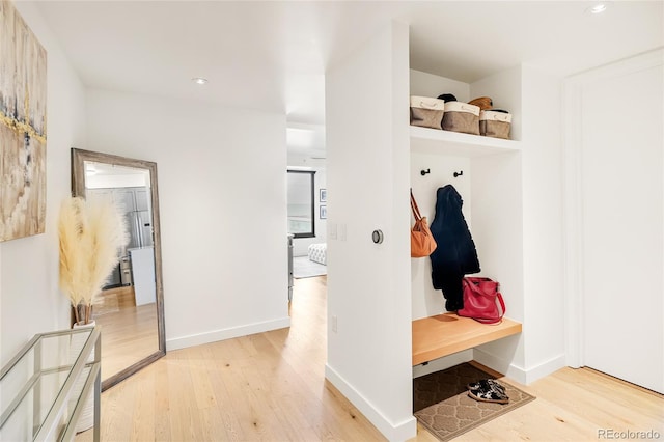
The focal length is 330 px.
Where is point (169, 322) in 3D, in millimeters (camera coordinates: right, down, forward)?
(-1521, 948, 3062)

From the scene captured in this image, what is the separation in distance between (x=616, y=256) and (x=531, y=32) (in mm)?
1742

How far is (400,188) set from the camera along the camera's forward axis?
1850mm

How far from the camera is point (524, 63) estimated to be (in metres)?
2.35

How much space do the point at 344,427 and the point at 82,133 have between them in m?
2.82

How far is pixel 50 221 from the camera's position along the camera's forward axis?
5.79ft

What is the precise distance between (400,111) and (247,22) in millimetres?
978

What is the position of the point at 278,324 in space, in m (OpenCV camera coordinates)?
(-0.59, 1.14, 3.60)

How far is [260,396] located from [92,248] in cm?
146

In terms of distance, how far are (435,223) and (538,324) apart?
111 cm

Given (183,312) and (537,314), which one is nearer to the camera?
(537,314)

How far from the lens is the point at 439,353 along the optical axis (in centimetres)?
202

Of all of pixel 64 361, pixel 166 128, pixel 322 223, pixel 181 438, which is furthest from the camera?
pixel 322 223

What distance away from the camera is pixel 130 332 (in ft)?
8.76

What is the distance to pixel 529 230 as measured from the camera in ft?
8.04

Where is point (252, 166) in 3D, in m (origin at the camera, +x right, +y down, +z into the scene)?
(-0.83, -0.57, 3.43)

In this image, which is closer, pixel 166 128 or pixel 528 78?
pixel 528 78

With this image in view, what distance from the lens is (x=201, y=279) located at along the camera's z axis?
10.5ft

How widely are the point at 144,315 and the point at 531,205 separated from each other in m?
3.24

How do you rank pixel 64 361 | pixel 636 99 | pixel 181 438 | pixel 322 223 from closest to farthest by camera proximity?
pixel 64 361 < pixel 181 438 < pixel 636 99 < pixel 322 223

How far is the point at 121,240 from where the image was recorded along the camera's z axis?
219 centimetres

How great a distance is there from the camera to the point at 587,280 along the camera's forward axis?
8.53 feet

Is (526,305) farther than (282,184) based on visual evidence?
No
